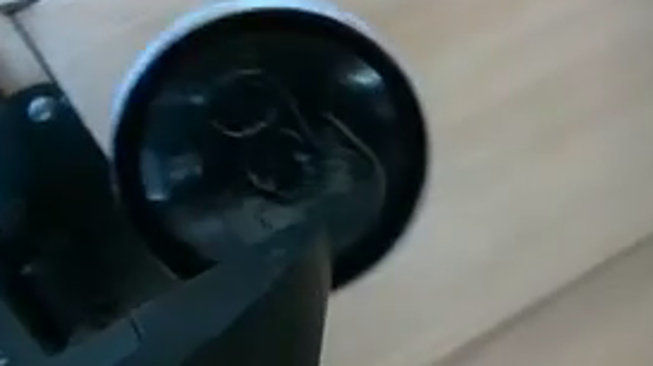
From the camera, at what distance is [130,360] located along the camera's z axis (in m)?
0.072

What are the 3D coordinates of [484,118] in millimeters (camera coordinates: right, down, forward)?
(63, -26, 306)

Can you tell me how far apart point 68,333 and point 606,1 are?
227mm

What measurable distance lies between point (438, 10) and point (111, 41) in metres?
0.117

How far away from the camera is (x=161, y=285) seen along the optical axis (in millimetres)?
323

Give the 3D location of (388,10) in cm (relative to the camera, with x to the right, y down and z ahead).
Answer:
(2.4, -6.5, 29.1)

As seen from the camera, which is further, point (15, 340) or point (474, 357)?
point (474, 357)

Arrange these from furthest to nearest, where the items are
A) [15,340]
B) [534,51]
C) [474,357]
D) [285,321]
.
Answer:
[474,357] → [534,51] → [15,340] → [285,321]

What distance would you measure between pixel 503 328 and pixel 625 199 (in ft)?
0.317

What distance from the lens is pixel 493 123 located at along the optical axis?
307 mm

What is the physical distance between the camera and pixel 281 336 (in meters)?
0.091

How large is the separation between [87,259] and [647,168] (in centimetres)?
22.3

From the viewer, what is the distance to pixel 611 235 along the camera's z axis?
12.87 inches

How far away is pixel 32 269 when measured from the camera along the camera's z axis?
286 millimetres

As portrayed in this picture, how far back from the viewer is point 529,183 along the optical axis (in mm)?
316

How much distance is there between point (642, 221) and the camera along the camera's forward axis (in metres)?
0.326

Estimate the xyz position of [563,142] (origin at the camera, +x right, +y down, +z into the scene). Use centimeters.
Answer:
(9.8, -1.7, 31.2)

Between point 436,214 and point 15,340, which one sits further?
point 436,214

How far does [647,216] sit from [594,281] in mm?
63

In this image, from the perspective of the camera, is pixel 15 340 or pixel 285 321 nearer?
pixel 285 321

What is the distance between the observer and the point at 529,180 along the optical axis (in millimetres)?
316

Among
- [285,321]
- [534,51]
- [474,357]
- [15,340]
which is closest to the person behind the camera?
[285,321]
